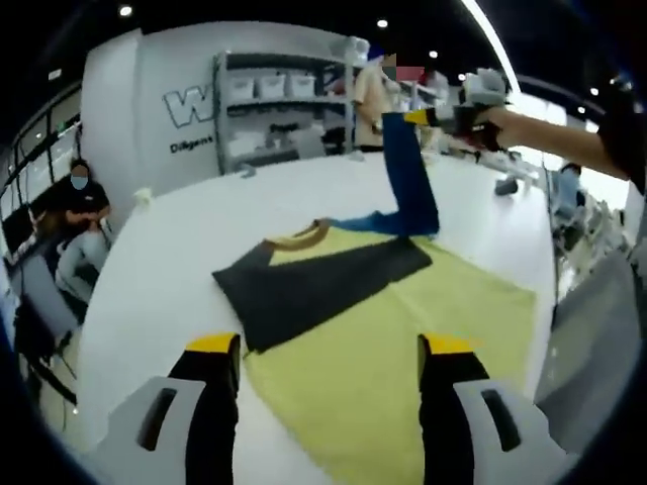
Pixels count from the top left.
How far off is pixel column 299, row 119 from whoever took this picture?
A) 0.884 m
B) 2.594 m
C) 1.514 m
B)
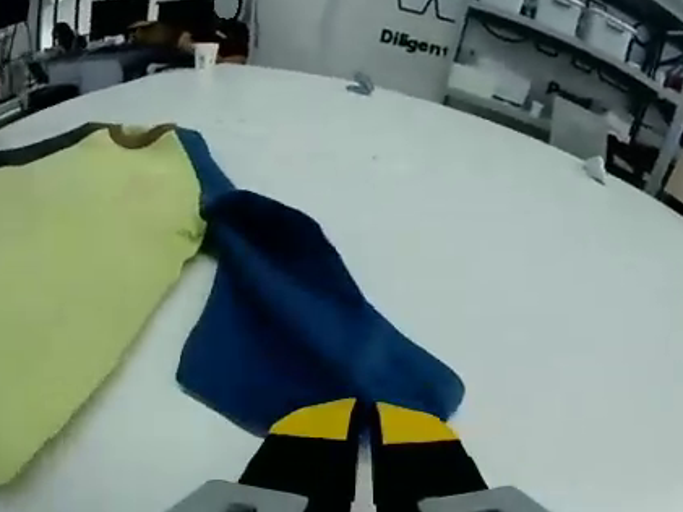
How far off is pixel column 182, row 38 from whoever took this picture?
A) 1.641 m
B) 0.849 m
A)
